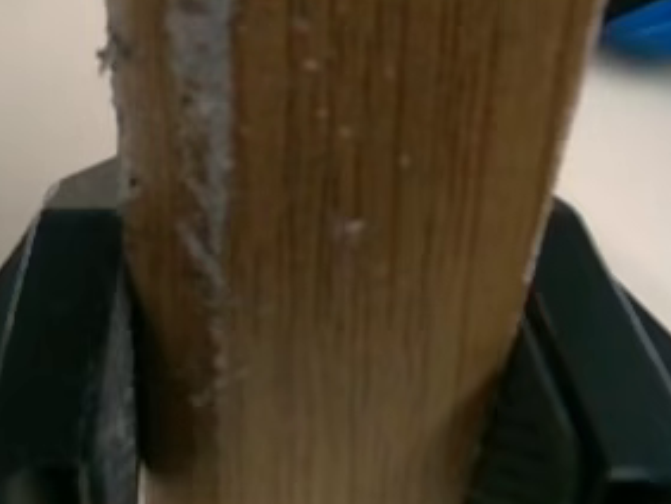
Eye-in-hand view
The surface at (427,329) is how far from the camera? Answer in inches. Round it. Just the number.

3

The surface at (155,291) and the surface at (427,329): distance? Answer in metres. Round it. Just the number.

0.02

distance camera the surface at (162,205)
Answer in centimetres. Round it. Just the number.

6

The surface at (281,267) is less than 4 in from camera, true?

Yes.

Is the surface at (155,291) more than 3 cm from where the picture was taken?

Yes.

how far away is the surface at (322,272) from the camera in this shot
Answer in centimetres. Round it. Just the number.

6

